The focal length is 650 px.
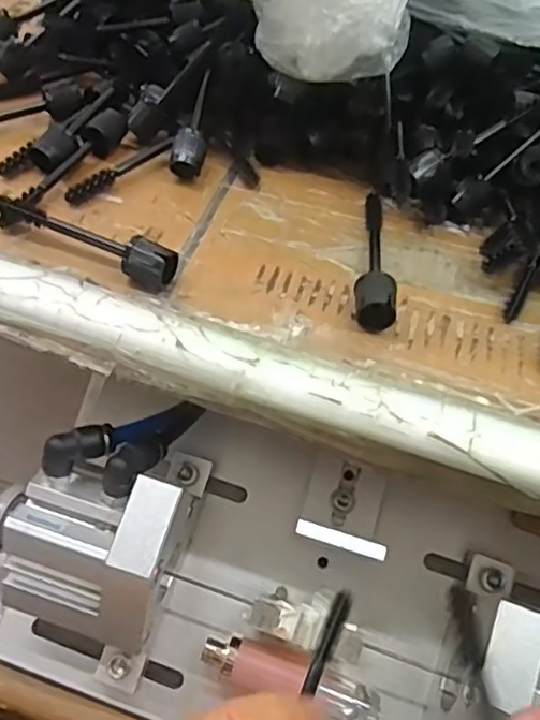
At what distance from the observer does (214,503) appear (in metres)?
0.330

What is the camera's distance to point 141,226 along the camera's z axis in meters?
0.304

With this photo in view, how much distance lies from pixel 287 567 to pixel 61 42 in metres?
0.309

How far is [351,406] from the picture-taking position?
0.232m

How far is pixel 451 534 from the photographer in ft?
1.057

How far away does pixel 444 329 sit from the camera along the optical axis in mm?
277

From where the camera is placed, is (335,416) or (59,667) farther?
(59,667)

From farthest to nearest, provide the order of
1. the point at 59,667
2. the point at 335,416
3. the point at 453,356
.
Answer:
1. the point at 59,667
2. the point at 453,356
3. the point at 335,416

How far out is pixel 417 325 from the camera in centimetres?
27.7

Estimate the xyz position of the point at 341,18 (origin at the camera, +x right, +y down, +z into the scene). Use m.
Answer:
(0.031, -0.148, 0.281)

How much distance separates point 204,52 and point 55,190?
0.106 metres

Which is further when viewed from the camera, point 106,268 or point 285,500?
point 285,500

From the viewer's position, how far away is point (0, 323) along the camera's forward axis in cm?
25.4

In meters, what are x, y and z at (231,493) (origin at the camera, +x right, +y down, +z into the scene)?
(-0.020, 0.068, 0.332)

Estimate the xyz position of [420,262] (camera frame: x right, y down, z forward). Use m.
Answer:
(0.070, -0.046, 0.305)

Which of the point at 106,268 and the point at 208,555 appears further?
the point at 208,555

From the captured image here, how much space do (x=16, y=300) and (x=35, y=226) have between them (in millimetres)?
54

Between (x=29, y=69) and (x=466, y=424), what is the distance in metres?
0.314

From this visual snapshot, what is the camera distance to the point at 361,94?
1.041 ft

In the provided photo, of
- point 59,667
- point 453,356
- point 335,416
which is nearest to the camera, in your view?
point 335,416

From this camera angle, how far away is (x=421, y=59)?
0.345m

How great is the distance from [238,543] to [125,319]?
0.137 meters

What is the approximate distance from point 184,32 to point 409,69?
12.3 cm
